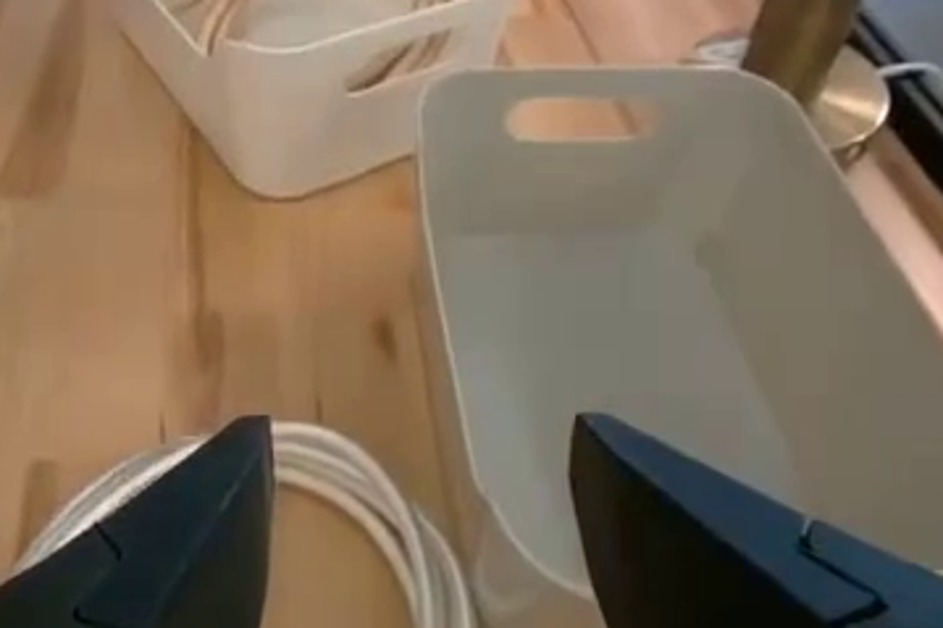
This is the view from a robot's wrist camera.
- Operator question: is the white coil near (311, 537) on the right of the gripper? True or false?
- False.
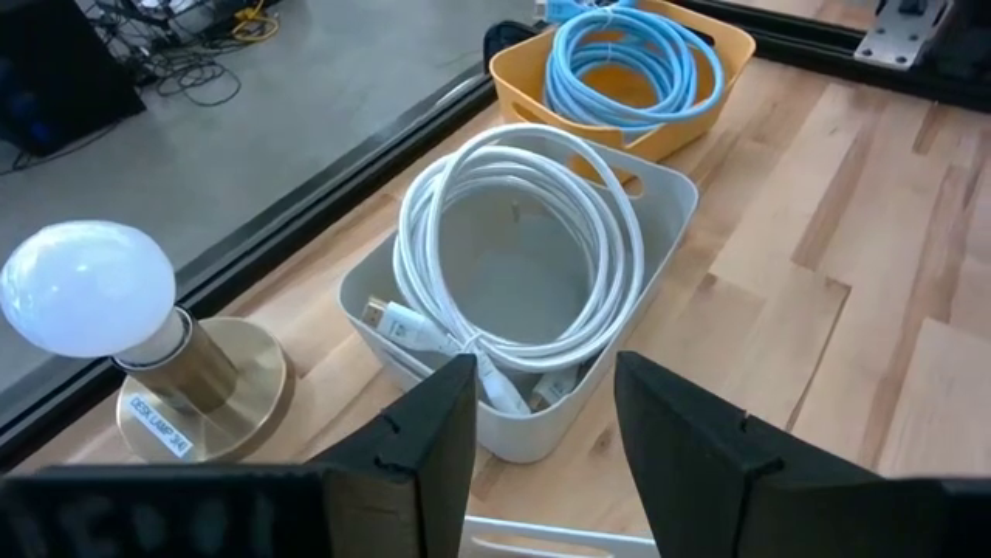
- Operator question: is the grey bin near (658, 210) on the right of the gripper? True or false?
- True.
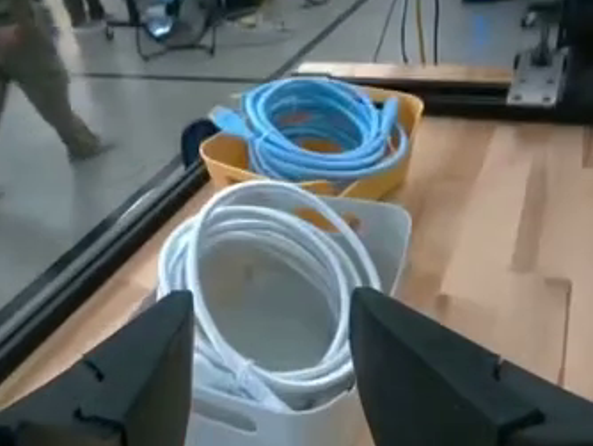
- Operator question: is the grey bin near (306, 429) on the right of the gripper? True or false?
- True.
